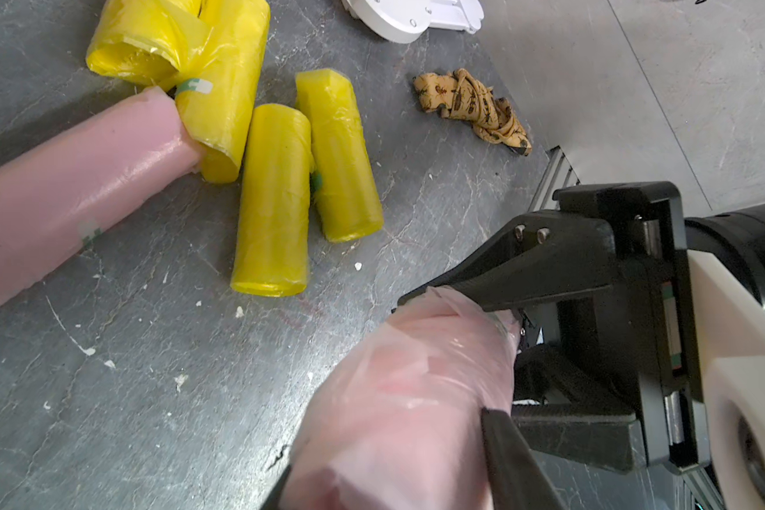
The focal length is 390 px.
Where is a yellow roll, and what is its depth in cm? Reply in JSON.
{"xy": [347, 201], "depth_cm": 32.3}
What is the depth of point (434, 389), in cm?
8.2
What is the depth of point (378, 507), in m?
0.061
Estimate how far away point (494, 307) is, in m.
0.121
